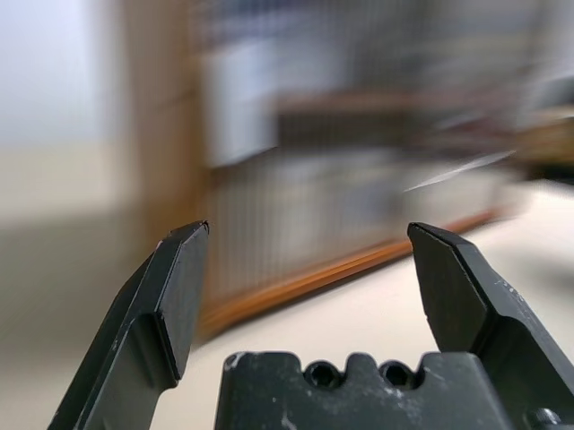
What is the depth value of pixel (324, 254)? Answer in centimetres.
Depth: 28.2cm.

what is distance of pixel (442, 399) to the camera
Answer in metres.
Somewhere near 0.055m.

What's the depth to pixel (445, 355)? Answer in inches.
Somewhere near 2.4in.

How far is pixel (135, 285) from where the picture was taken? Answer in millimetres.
About 72mm.

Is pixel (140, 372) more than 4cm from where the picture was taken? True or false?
True.

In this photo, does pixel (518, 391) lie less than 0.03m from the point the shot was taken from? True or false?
False.

